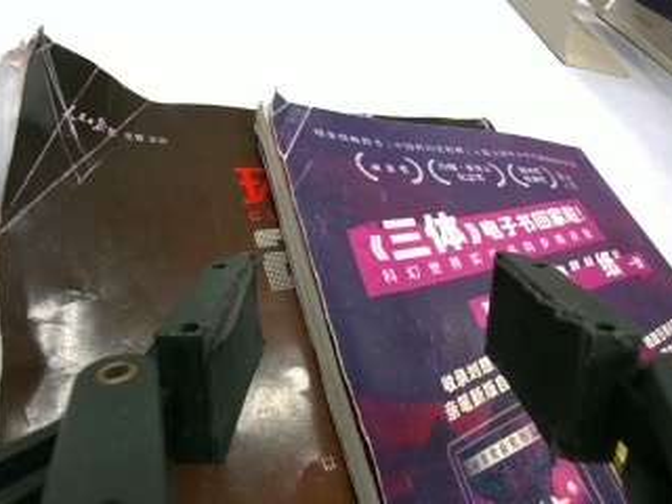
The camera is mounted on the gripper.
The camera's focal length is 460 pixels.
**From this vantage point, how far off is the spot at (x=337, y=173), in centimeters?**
Somewhere near 15.9 centimeters.

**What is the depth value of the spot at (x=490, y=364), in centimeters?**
13.5 centimeters, roughly.

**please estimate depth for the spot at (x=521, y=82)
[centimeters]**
29.0 centimeters.

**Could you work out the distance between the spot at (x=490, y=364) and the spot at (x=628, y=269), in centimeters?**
Roughly 10.3 centimeters in a straight line.

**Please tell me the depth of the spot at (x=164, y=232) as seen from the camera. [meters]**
Depth: 0.131 meters.

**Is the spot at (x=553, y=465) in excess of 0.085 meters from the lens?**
Yes.

